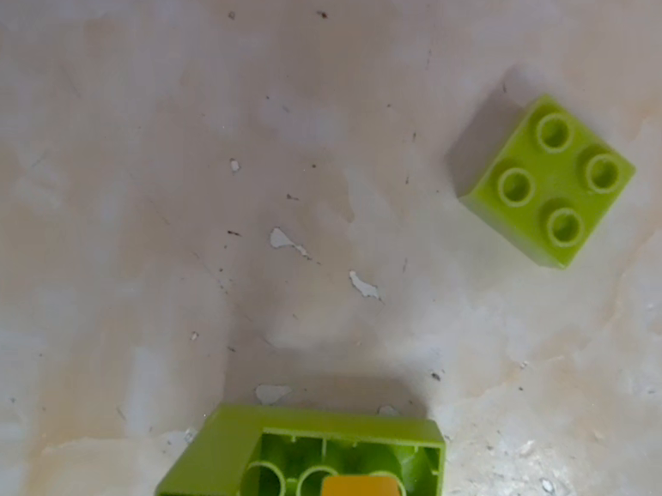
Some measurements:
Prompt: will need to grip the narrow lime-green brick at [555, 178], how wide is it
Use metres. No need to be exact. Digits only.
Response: 0.03

